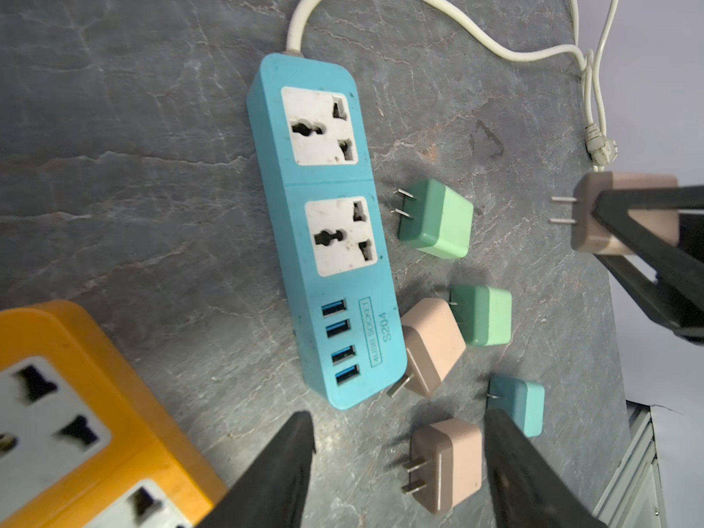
[INFO] the blue power strip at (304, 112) left or right of hand: left
[INFO] the blue power strip ahead of fingertips along the tool axis: 93 millimetres
